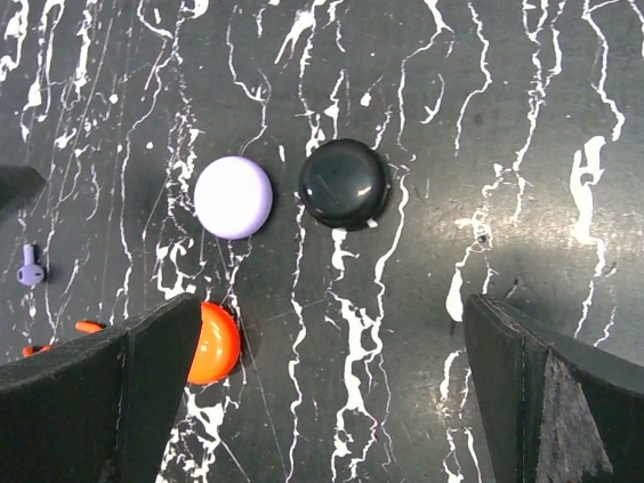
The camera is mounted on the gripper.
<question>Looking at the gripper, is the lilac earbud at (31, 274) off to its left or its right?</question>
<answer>left</answer>
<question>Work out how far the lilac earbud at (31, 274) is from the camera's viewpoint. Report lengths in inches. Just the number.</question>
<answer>12.8</answer>
